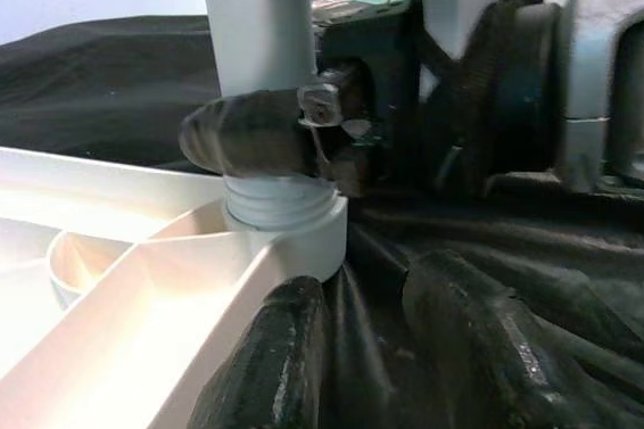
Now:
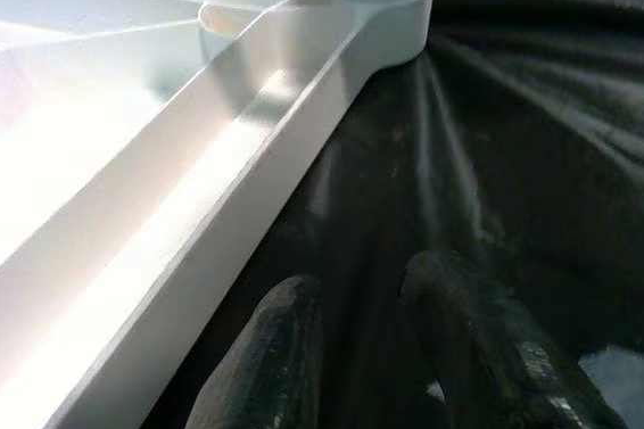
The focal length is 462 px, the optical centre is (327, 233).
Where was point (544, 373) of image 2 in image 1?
on the gripper
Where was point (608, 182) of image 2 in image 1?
hidden
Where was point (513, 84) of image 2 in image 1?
hidden
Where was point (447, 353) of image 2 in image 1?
on the gripper
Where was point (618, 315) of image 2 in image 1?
out of view
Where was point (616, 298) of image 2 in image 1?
out of view
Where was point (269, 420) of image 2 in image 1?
on the gripper
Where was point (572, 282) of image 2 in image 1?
out of view
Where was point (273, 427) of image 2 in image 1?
on the gripper
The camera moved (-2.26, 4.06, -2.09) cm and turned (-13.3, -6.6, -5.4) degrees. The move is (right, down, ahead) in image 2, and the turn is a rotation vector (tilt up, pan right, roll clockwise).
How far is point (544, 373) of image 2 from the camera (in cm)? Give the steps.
Match in image 1: it moves with the camera, so can't triangulate
Depth ≈ 6.0 cm
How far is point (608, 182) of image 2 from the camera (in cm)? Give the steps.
Match in image 1: hidden, so can't triangulate
Depth ≈ 16.5 cm
